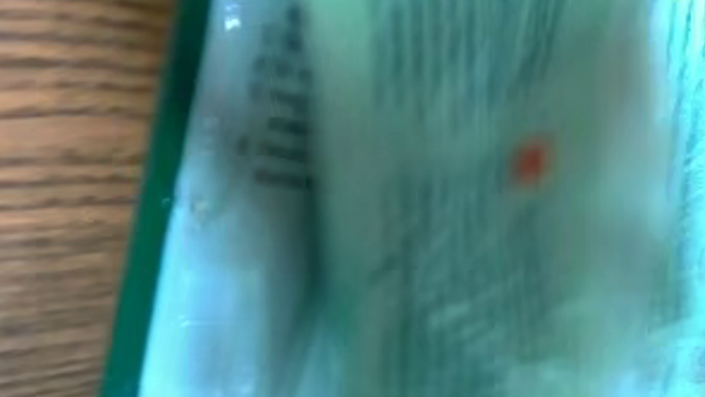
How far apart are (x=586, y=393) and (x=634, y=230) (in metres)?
0.032

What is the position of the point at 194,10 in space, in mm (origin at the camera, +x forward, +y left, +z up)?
(110, 20, 25)

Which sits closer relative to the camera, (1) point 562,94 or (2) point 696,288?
(1) point 562,94

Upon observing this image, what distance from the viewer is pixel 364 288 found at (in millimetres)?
122

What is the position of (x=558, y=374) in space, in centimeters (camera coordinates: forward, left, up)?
(13.4, -3.7, -3.1)

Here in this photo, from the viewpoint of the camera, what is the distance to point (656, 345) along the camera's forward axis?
0.143 meters

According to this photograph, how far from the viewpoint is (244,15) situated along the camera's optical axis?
0.111m

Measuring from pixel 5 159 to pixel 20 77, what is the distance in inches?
0.41

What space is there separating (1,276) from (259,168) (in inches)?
1.42

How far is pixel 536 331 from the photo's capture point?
0.426 ft

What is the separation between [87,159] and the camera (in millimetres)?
112

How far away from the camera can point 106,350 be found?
12.0 centimetres

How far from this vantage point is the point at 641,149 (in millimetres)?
131

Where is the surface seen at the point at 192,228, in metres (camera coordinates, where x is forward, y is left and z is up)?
(0.117, 0.022, -0.004)

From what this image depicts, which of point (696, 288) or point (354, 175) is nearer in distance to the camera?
point (354, 175)

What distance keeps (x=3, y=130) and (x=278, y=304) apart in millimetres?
43

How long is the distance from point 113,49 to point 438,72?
1.73 inches

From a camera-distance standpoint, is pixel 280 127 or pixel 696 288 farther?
pixel 696 288

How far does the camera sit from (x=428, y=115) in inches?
4.63

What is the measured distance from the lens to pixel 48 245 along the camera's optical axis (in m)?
0.113
